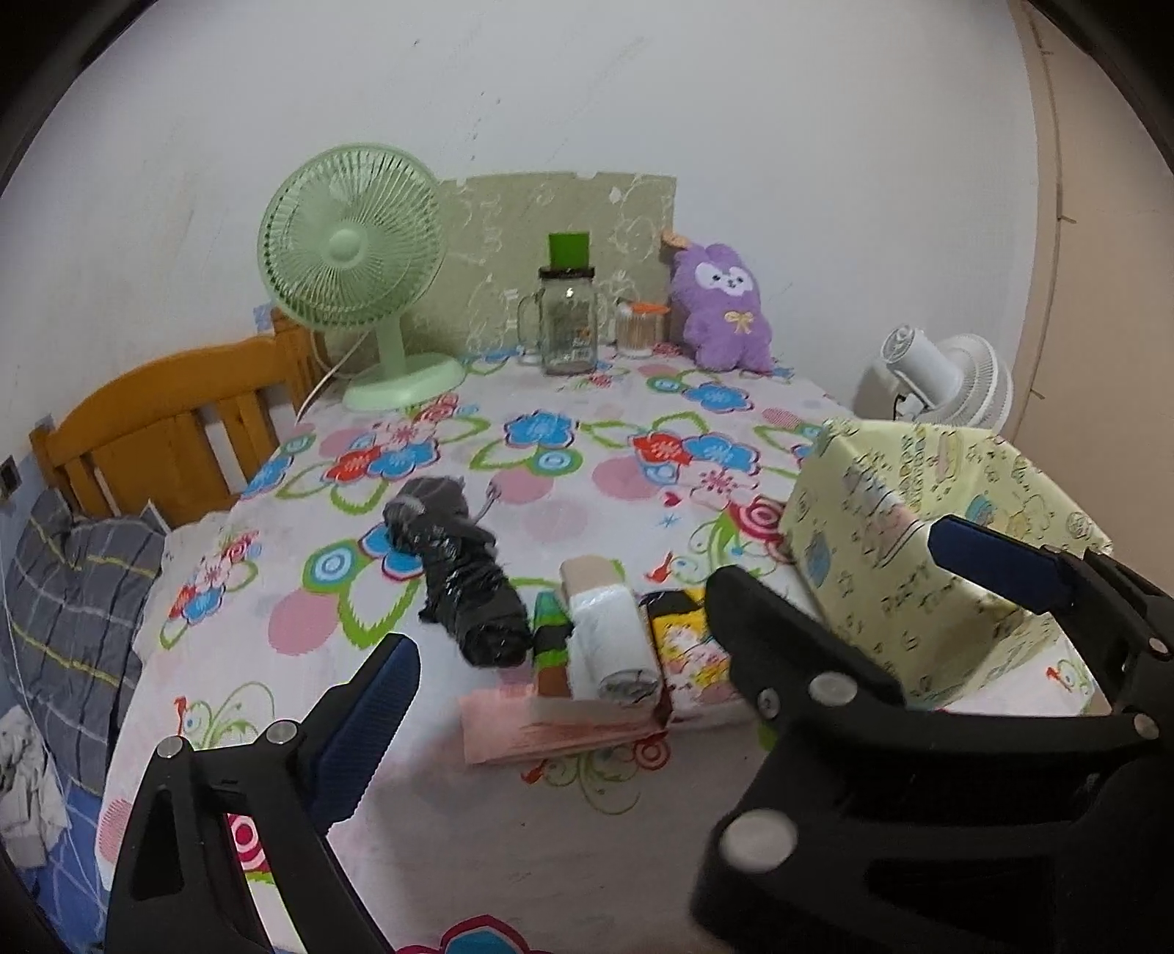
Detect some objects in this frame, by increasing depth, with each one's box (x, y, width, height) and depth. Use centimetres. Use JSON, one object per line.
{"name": "white plastic roll", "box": [568, 585, 93, 120], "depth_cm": 18.0}
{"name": "pink paper packet", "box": [460, 689, 203, 76], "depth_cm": 19.0}
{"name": "black plastic wrapped object", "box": [384, 477, 149, 190], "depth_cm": 23.7}
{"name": "green desk fan", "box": [258, 144, 206, 267], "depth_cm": 33.8}
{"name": "glass mason jar", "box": [517, 267, 86, 108], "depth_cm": 52.4}
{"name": "purple plush toy", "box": [671, 244, 103, 130], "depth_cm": 55.9}
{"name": "white fan", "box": [881, 325, 132, 107], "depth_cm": 59.9}
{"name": "clear plastic container", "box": [616, 300, 53, 57], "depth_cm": 60.0}
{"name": "white plastic roll", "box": [881, 325, 82, 83], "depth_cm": 60.3}

